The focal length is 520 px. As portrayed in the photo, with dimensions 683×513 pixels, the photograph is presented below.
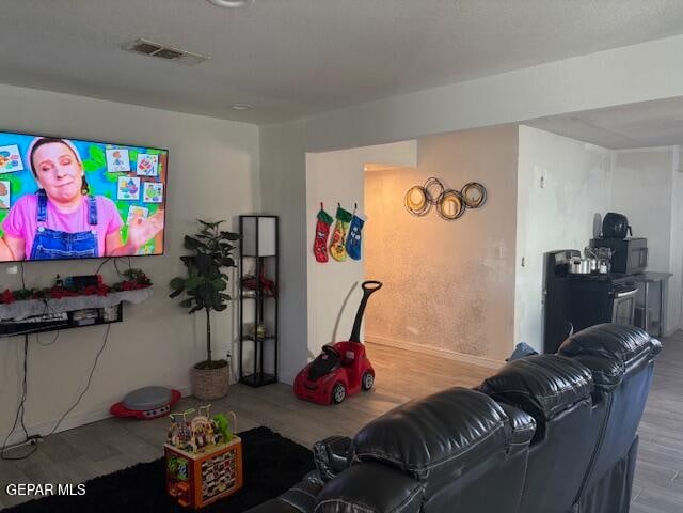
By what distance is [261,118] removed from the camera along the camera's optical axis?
176 inches

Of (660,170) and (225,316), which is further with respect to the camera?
(660,170)

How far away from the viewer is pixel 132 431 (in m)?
3.72

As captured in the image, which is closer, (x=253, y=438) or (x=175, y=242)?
(x=253, y=438)

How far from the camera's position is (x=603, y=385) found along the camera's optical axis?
6.06 feet

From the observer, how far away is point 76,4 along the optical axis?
83.7 inches

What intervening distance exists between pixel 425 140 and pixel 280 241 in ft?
6.65

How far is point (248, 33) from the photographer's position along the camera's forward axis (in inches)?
96.5

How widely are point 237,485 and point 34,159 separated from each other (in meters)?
2.35

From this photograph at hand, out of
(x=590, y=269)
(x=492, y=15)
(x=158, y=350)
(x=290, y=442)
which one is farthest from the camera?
(x=590, y=269)

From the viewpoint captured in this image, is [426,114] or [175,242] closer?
[426,114]

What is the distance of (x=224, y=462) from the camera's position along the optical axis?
2.80m

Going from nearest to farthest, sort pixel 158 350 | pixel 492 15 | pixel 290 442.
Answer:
pixel 492 15
pixel 290 442
pixel 158 350

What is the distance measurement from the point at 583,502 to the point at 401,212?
4.16 metres

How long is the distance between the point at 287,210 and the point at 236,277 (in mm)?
776

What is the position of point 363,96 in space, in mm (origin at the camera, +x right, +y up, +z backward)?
(154, 1124, -3689)

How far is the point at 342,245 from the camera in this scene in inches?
193

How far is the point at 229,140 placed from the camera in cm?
466

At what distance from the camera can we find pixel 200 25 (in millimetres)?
2346

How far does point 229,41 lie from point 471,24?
1142 millimetres

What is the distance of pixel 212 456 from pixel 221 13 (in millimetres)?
2138

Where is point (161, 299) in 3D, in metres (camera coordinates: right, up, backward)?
(-1.46, -0.35, -4.25)

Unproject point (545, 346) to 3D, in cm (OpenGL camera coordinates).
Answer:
(216, -96, -555)
